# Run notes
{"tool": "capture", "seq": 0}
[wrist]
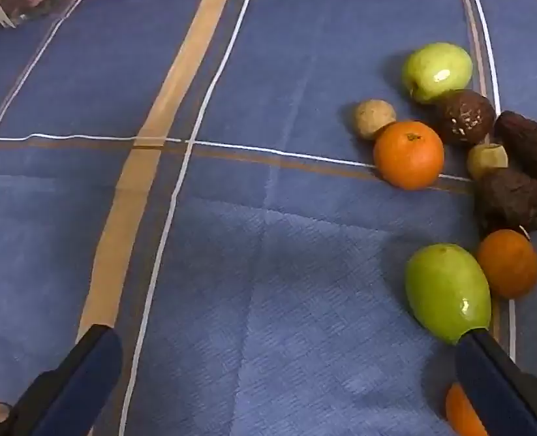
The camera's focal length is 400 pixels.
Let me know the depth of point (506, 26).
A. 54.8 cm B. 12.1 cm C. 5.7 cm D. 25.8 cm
D
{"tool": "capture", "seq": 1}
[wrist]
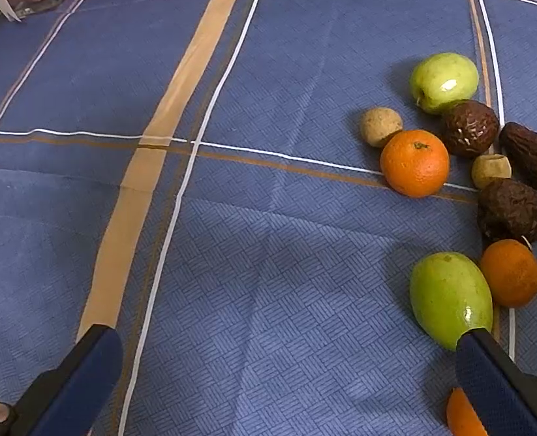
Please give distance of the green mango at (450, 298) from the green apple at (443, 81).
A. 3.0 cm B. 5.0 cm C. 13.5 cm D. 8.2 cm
C
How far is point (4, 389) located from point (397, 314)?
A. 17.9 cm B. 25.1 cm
B
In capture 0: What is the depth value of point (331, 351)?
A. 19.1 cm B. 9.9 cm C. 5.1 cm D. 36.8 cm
A
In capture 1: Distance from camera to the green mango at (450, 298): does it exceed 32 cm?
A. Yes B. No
B
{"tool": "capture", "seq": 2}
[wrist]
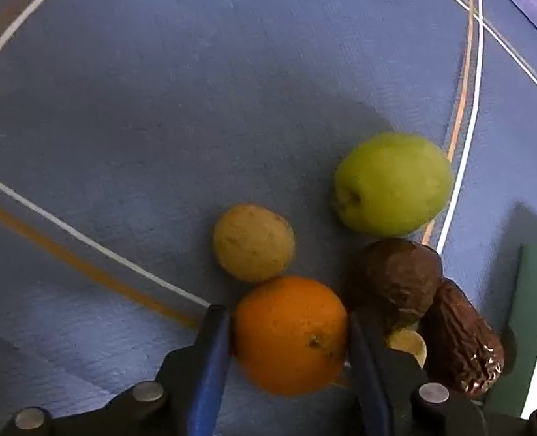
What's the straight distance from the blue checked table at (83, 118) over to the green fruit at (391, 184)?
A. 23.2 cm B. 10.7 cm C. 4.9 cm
B
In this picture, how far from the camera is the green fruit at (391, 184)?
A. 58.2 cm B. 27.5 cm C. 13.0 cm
C
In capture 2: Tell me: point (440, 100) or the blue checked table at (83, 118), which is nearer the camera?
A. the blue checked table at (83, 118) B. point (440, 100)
A
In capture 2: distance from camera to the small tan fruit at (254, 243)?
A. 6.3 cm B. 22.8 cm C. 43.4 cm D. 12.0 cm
D
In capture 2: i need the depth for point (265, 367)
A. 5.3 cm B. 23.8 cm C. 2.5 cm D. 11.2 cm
D
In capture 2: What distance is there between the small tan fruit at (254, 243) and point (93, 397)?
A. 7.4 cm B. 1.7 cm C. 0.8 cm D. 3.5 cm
A
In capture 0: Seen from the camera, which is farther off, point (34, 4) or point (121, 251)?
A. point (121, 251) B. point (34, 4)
B
